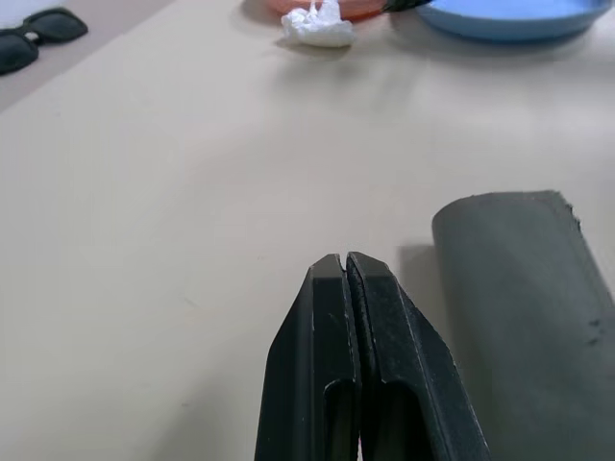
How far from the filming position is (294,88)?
0.992 ft

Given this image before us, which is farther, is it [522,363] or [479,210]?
[479,210]

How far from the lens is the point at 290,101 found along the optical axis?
11.45 inches

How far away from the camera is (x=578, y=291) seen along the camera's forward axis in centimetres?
12.8

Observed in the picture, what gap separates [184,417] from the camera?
5.54 inches

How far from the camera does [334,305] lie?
0.07 m

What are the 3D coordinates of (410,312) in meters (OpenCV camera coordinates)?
(0.019, 0.015, 0.070)

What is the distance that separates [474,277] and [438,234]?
0.089 feet

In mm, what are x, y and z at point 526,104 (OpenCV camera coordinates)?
(146, -86, 252)

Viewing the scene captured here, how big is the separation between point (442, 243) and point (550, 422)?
7.4 cm

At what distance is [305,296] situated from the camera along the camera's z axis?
74mm

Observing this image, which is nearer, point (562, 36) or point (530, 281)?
point (530, 281)

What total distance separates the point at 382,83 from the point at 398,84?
0.01m

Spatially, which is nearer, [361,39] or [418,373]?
[418,373]

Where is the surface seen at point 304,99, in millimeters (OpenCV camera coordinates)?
(-3, -102, 291)

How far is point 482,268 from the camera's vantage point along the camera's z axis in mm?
143

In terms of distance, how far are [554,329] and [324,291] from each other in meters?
0.09

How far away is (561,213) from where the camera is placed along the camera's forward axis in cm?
15.1

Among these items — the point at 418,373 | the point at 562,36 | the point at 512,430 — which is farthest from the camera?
the point at 562,36

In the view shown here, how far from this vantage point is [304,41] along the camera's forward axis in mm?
355

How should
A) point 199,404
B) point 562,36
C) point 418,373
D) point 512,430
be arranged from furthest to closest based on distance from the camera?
point 562,36, point 199,404, point 512,430, point 418,373

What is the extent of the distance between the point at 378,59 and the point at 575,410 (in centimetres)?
29.0
